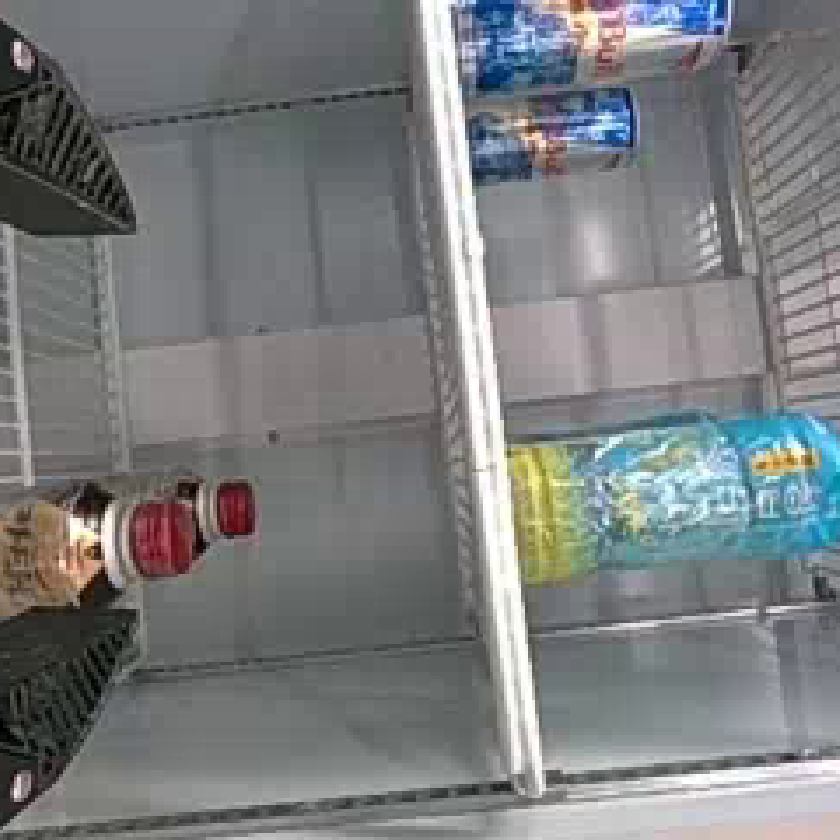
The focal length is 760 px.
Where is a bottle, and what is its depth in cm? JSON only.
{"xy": [684, 488], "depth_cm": 34.2}
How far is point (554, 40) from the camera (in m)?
0.346
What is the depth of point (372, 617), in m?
0.661
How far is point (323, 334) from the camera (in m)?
0.652
